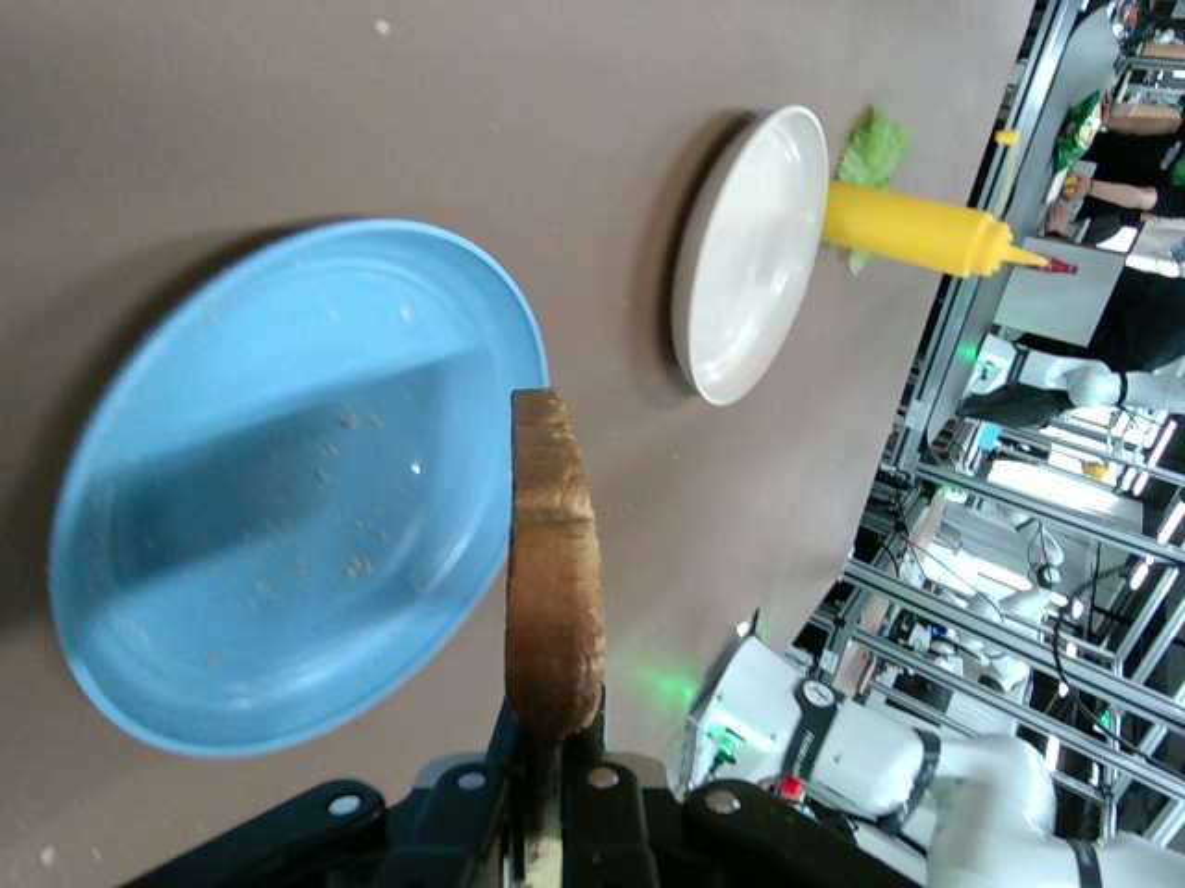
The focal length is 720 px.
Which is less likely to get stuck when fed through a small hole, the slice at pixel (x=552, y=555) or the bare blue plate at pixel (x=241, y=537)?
the slice
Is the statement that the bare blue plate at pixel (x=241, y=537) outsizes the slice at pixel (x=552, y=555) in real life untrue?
no
